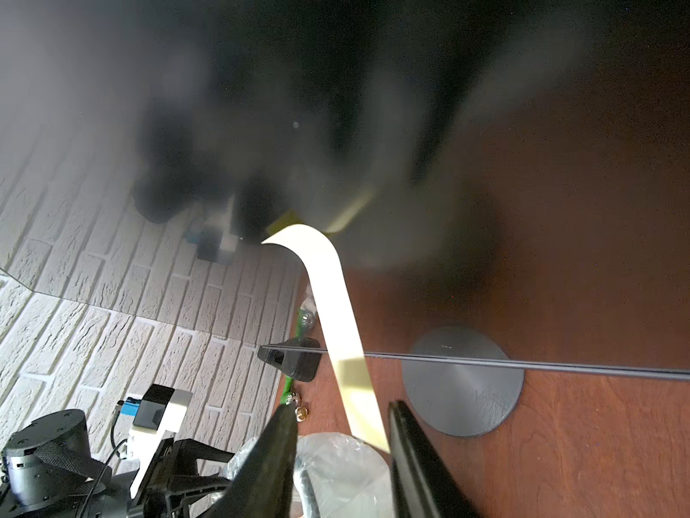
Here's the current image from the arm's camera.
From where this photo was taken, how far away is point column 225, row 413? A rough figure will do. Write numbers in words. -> seventy-eight centimetres
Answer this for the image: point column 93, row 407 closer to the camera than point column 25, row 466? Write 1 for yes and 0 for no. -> 0
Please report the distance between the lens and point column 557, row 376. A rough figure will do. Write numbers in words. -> thirty-five centimetres
